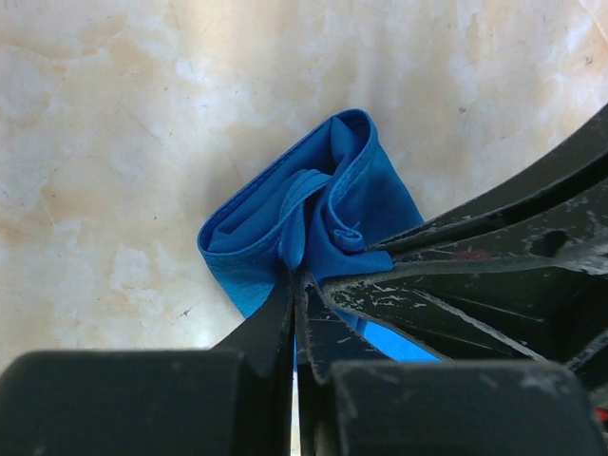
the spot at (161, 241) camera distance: 16 cm
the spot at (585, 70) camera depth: 24 cm
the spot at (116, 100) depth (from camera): 14 cm
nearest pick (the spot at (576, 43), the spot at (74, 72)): The spot at (74, 72)
